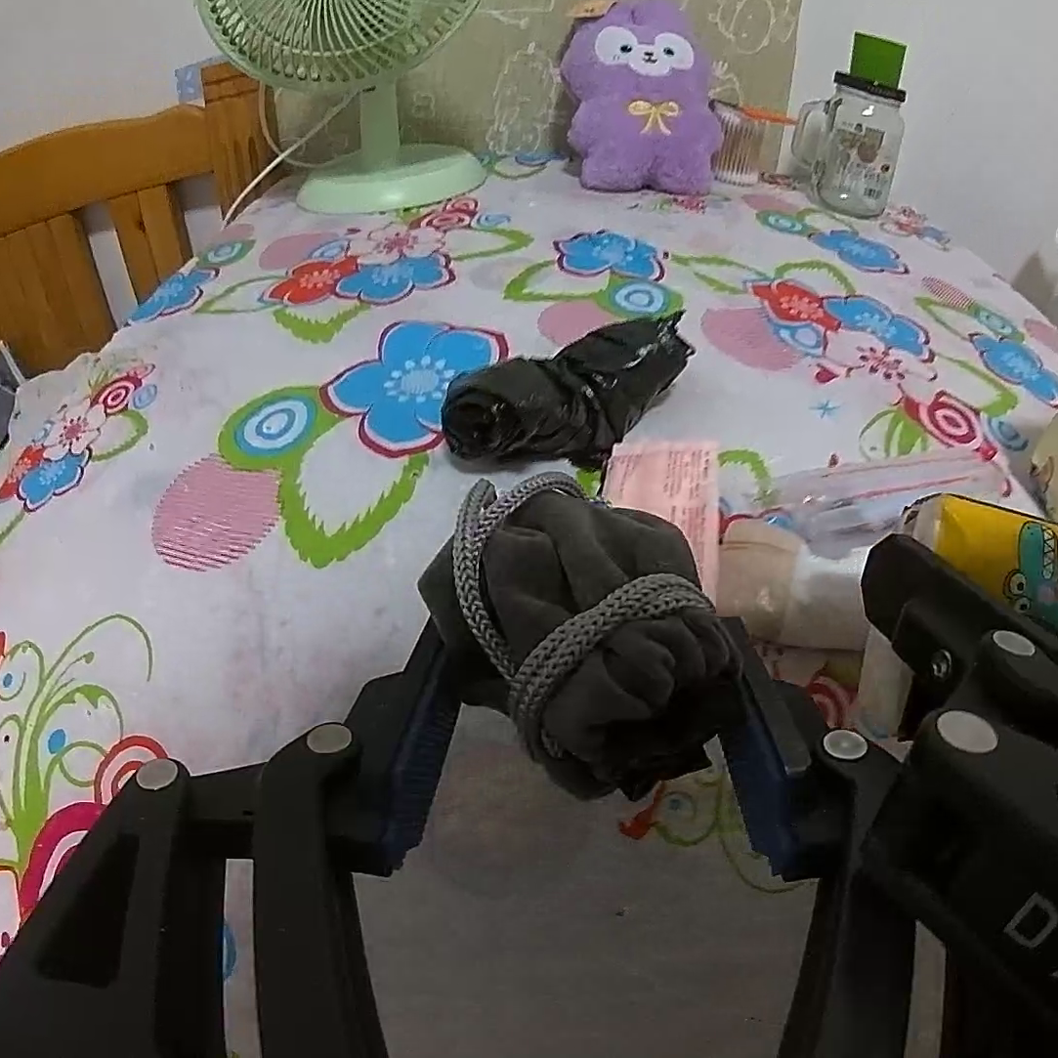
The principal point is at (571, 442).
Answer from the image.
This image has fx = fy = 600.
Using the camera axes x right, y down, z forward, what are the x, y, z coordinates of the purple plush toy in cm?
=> [5.4, -32.3, 44.6]
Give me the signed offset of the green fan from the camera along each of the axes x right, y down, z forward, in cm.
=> [-15.4, -31.1, 28.8]
